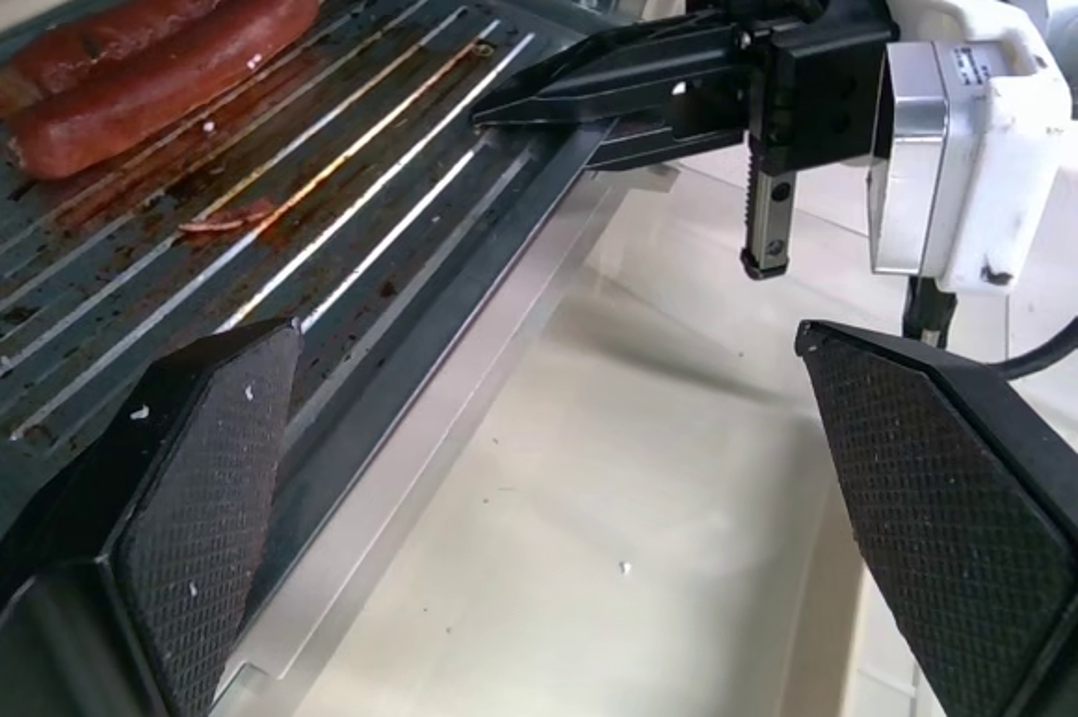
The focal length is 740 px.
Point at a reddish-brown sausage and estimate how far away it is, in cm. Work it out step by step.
Pixel: (84, 125)
Edges: (158, 46), (192, 109)
Size in pixels = √((192 - 158)² + (109 - 46)²) = 72 px
Actual size ≈ 1.8 cm
Depth = focal length · actual size / size in pixels = 740 · 1.8 / 72 = 18.5 cm
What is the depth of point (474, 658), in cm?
19.2
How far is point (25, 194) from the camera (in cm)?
16.9
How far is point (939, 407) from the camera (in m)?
0.072
